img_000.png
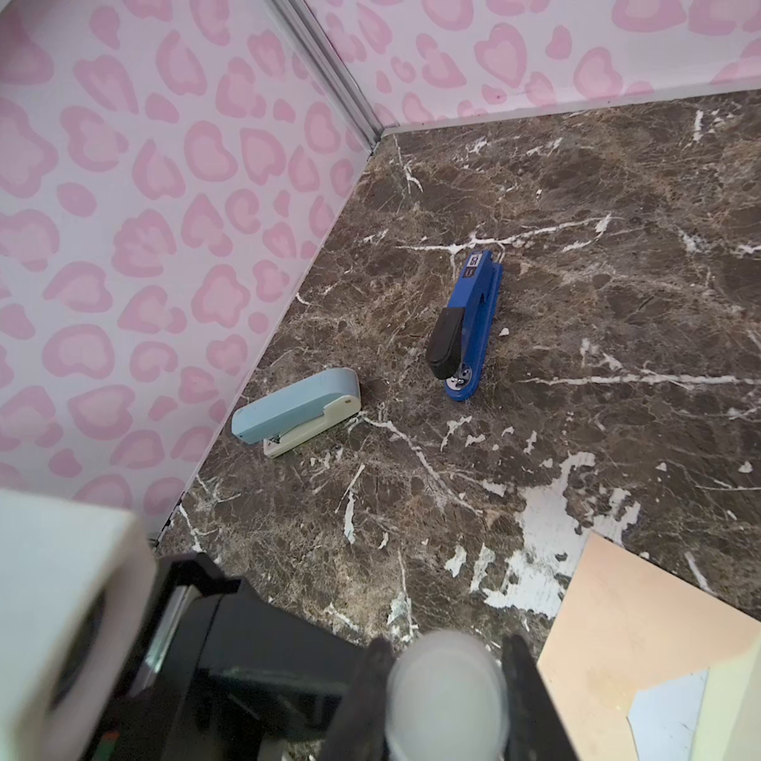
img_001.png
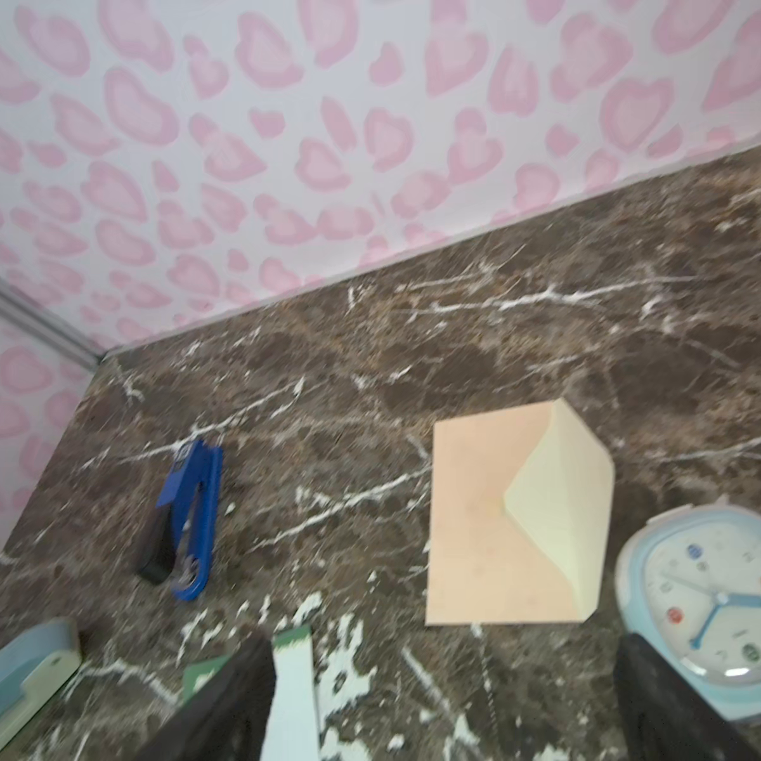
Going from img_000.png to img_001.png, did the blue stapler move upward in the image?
no
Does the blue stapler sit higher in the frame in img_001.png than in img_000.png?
no
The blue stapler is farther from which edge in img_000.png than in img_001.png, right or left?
left
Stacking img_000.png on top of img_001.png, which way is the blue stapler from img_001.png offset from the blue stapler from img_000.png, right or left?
left
